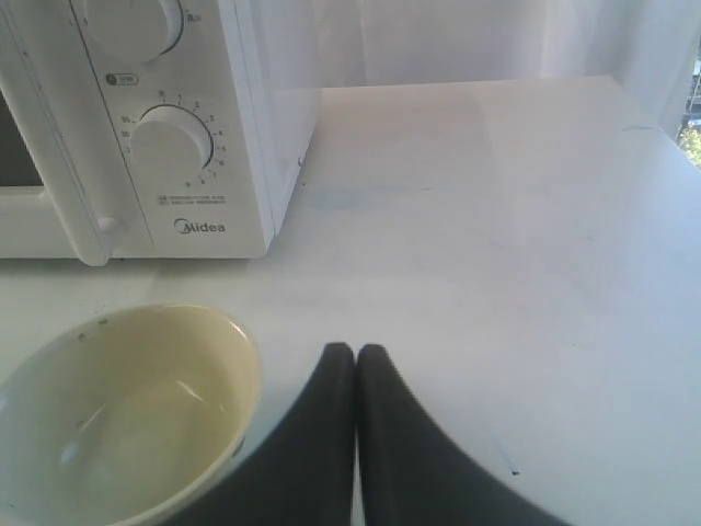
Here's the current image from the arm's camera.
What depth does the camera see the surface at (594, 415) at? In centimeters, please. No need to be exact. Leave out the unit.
28

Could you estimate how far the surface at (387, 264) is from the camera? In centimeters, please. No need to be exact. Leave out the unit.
40

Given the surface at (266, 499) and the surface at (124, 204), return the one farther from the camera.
surface at (124, 204)

